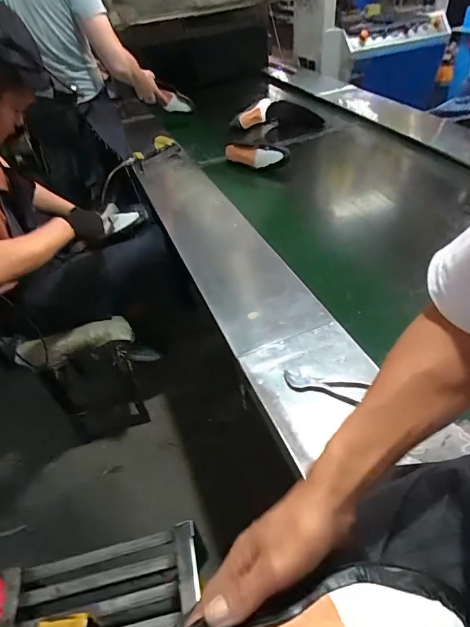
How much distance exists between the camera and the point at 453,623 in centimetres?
31.8

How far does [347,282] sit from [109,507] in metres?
1.65

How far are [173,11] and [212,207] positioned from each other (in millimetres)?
1070

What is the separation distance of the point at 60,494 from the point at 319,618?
1.23 metres

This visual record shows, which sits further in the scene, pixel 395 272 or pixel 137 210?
pixel 395 272

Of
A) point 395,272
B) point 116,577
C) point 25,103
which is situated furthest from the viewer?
point 395,272

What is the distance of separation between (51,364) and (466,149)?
179.4cm

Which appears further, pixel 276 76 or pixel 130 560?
pixel 276 76

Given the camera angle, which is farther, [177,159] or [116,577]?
[177,159]

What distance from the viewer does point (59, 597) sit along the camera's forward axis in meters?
0.92

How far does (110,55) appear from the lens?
1.36 metres

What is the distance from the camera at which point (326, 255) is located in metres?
2.15

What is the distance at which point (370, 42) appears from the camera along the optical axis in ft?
7.67

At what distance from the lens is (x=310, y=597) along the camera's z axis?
321 mm

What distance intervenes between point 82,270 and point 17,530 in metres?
0.85

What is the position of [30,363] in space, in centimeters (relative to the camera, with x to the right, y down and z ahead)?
(-59.4, 14.5, 115.6)

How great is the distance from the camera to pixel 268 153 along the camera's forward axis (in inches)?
54.70

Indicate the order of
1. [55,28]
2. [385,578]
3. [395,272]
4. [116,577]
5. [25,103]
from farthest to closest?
[395,272] → [55,28] → [25,103] → [116,577] → [385,578]

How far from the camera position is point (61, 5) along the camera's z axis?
1.23m

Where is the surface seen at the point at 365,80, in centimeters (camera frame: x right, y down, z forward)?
(72.5, -129.6, 221.6)

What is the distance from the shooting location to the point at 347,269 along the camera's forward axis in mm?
2231

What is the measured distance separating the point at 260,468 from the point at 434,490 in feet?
3.37

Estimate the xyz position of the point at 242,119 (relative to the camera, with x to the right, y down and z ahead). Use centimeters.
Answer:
(3.1, -86.1, 176.7)
